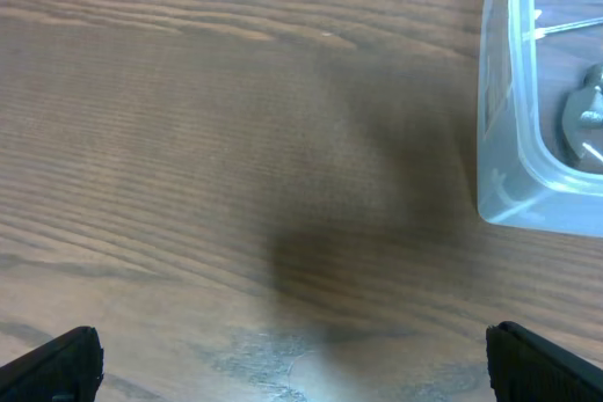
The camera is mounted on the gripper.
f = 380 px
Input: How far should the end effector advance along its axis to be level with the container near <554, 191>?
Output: About 55 millimeters, forward only.
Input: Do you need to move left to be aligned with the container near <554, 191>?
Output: nope
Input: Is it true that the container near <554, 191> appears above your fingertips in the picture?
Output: Yep.
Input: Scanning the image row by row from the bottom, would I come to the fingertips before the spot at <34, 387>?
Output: Nope.
